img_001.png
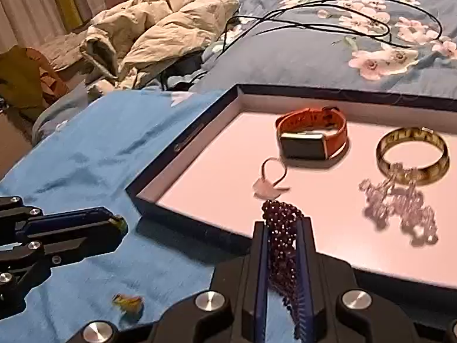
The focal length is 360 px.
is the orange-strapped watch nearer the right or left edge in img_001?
Right
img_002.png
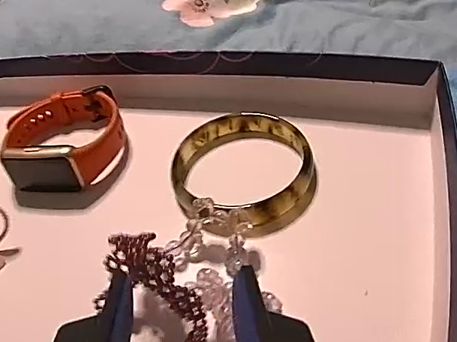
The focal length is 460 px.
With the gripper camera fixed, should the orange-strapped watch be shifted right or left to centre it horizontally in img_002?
Right
